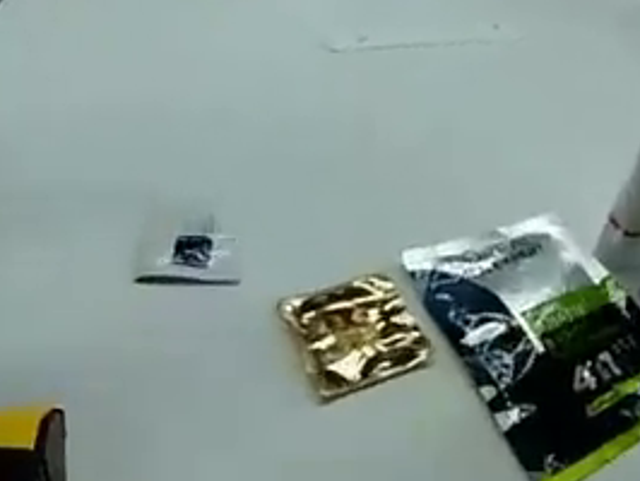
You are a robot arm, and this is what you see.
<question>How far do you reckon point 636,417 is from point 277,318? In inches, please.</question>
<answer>7.7 inches</answer>
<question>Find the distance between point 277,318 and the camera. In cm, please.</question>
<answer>26.6 centimeters</answer>
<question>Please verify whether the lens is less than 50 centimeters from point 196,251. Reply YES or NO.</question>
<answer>YES</answer>
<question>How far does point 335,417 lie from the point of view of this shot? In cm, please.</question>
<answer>22.6 centimeters</answer>
